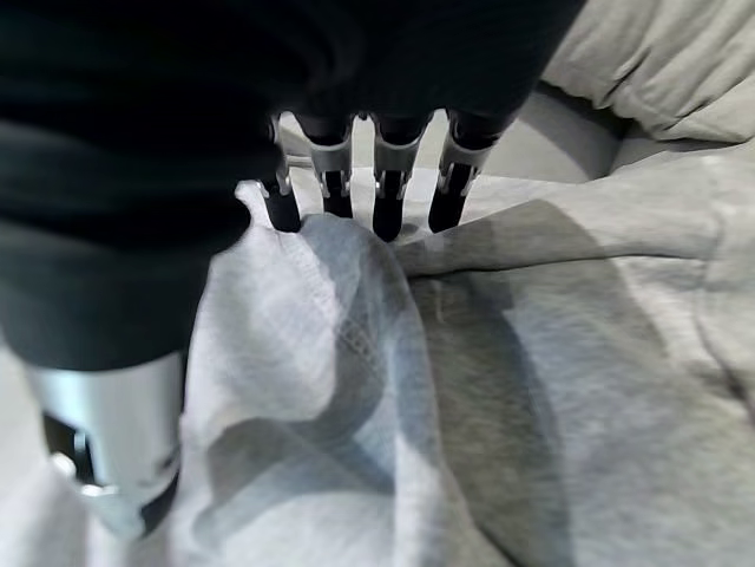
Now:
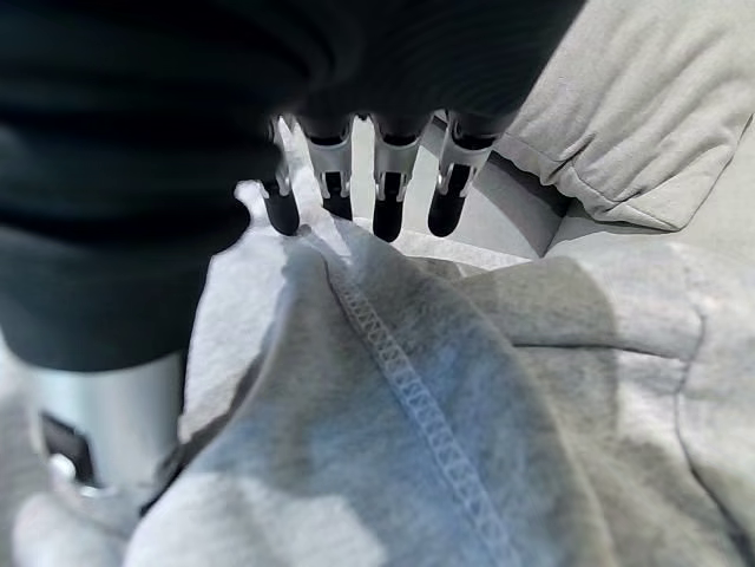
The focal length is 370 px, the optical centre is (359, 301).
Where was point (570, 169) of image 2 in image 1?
[625, 89]
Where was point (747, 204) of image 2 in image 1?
out of view
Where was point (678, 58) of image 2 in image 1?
out of view
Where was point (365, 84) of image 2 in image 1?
on the gripper
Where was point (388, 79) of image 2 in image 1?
on the gripper
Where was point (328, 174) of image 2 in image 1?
on the gripper
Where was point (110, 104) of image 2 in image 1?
on the gripper
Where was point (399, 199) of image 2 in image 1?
on the gripper
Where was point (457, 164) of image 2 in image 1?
on the gripper
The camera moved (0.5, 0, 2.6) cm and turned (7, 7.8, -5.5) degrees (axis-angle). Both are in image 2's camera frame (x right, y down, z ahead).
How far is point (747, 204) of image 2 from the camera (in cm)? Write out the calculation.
Same point in image 1: out of view, so can't triangulate
Estimated depth ≈ 25.4 cm
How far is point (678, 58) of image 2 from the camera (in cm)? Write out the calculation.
Same point in image 1: out of view, so can't triangulate
Estimated depth ≈ 27.6 cm
